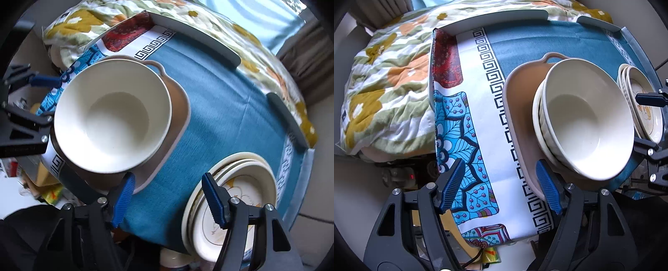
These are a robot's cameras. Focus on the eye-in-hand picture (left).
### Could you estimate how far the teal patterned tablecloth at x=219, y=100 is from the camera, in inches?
Around 8.5 in.

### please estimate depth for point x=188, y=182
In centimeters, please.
Around 18.6 cm.

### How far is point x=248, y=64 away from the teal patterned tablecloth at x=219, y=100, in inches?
Around 18.8 in.

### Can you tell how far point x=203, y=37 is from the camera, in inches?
Around 8.3 in.

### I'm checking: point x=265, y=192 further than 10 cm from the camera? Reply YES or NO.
YES.

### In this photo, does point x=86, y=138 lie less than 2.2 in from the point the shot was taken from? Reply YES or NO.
NO.

